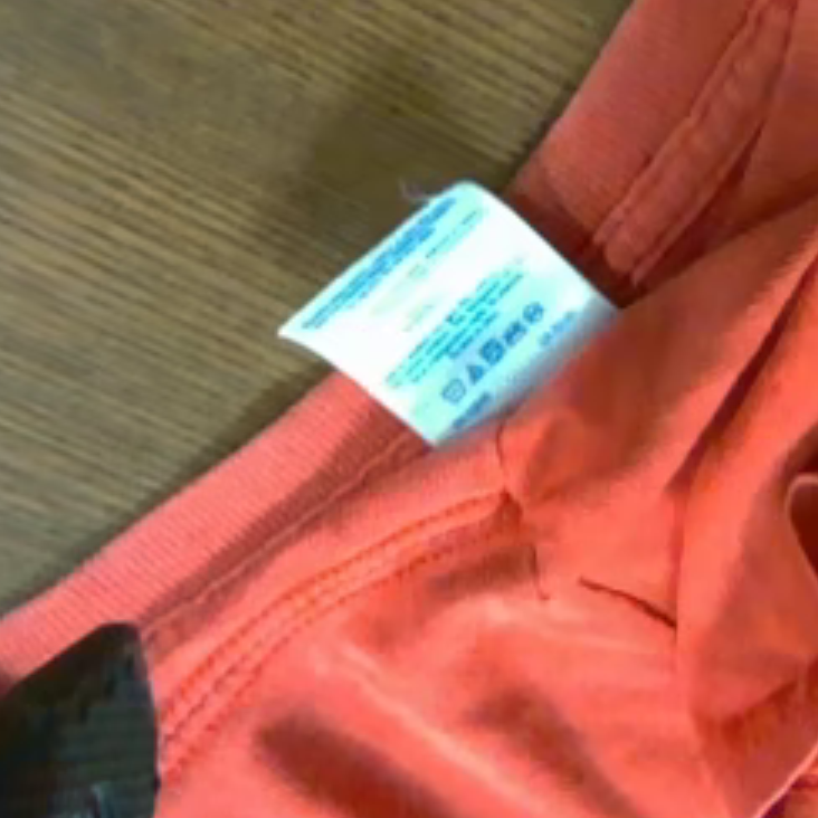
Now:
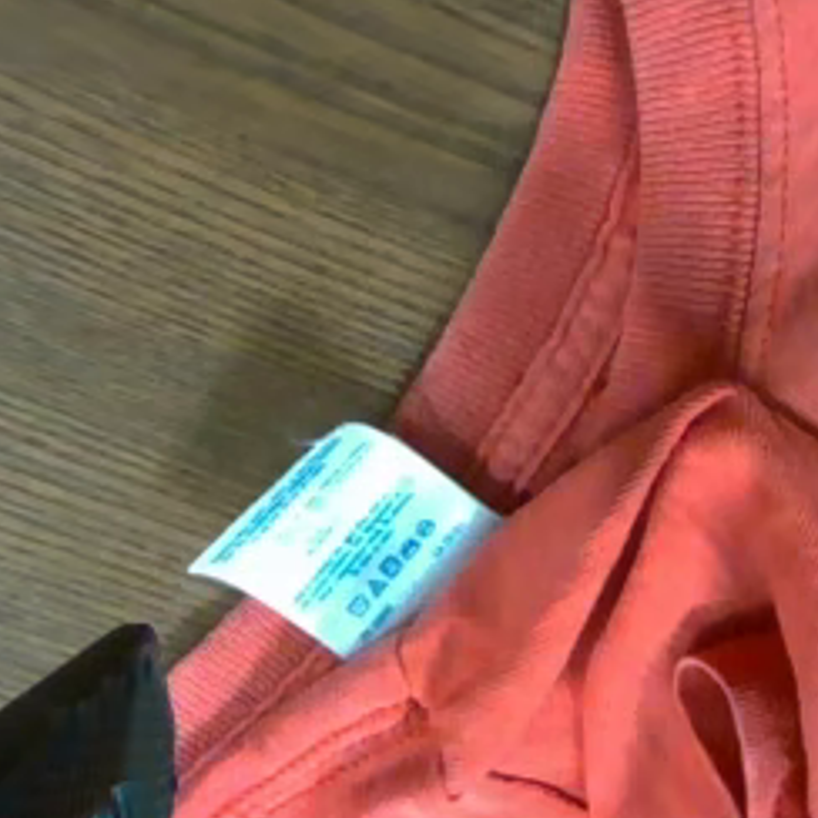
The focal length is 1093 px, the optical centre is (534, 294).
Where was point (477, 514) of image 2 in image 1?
[591, 303]
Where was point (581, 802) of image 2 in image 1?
[669, 619]
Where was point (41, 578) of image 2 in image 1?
[117, 332]
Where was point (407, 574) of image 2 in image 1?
[509, 362]
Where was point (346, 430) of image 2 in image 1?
[462, 191]
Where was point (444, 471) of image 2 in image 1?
[559, 251]
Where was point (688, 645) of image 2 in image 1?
[806, 462]
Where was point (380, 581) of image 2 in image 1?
[479, 367]
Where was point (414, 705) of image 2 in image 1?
[507, 500]
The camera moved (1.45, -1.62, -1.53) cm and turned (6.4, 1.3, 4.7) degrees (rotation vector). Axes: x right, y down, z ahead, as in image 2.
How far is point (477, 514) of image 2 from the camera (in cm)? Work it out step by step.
Match in image 1: (591, 303)
Lens distortion: small
Corrected for the turn = (591, 303) rotated by (-6.4, -1.3, -4.7) degrees = (572, 422)
Parallax in x = 572 − 477 = 95 px
Pixels from centre = 572 − 534 = 38 px
Depth = (focal length × move right − pixels from centre × move ahead) / parallax = (1093 × 1.45 − 38 × (-1.53)) / 95 = (1584.85 − (-58.14)) / 95 = 1642.99 / 95 = 17.3 cm
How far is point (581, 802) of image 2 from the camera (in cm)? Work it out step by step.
Match in image 1: (669, 619)
Lens distortion: small
Corrected for the turn = (669, 619) rotated by (-6.4, -1.3, -4.7) degrees = (681, 744)
Parallax in x = 681 − 581 = 100 px
Pixels from centre = 681 − 534 = 147 px
Depth = (focal length × move right − pixels from centre × move ahead) / parallax = (1093 × 1.45 − 147 × (-1.53)) / 100 = (1584.85 − (-224.91)) / 100 = 1809.76 / 100 = 18.1 cm
